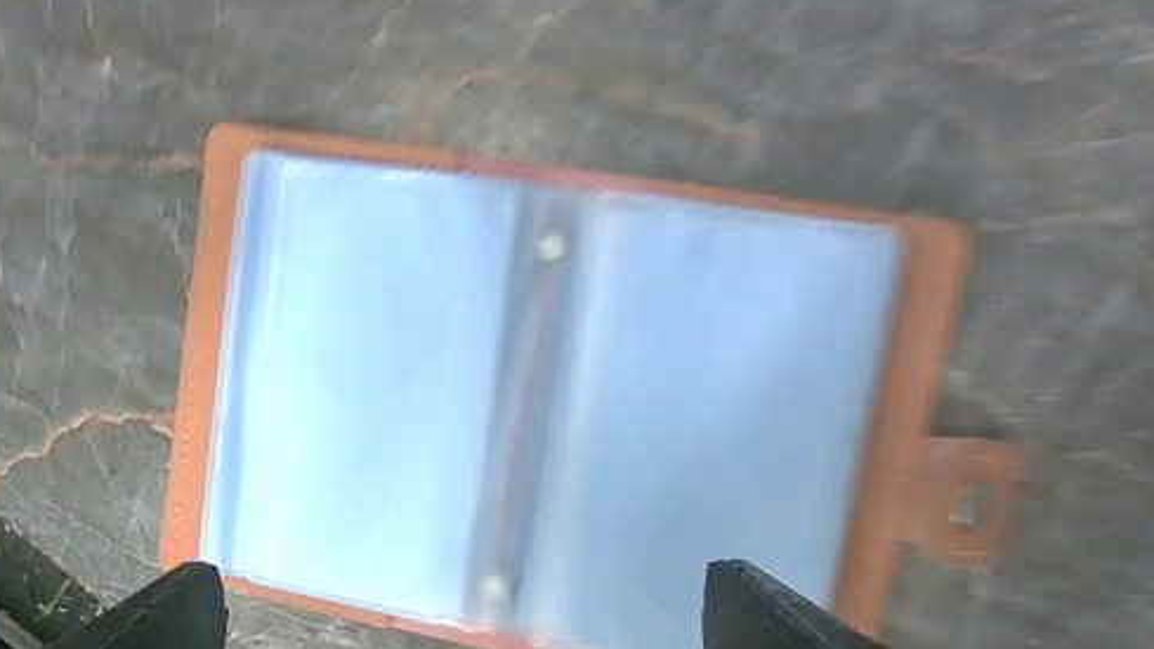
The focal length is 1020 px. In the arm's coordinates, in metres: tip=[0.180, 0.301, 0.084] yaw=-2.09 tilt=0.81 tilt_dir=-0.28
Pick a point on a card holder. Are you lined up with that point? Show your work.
Card holder: at (555, 381)
Spot straight below the gripper: (545, 515)
Gap right in the picture ≈ 0.002 m
Gap up in the picture ≈ 0.028 m
Picture right, in the arm's axes = (cos(yaw), sin(yaw)) = (cos(-2.09), sin(-2.09)) = (-0.496, -0.868)
Picture up, in the arm's axes = (-sin(yaw), cos(yaw)) = (0.868, -0.496)
Move = gap right × picture right + gap up × picture up = 0.002 × (-0.496, -0.868) + 0.028 × (0.868, -0.496) = (0.023, -0.016) m
Goal = tip + move = (0.180, 0.301) + (0.023, -0.016) = (0.203, 0.285) m
Length of the move = √(0.023² + (-0.016)²) = 0.028 m
Lined up (within 0.02 m)? 0.028 ≥ 0.02, so no
